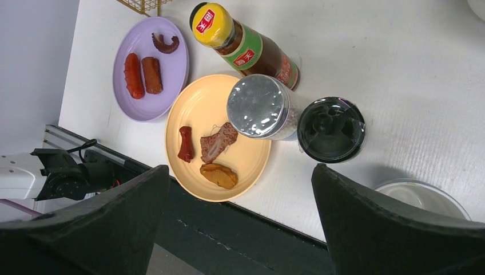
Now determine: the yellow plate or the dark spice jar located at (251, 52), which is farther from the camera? yellow plate
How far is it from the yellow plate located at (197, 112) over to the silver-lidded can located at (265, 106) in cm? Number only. 23.7
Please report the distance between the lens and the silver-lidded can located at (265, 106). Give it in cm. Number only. 21.4
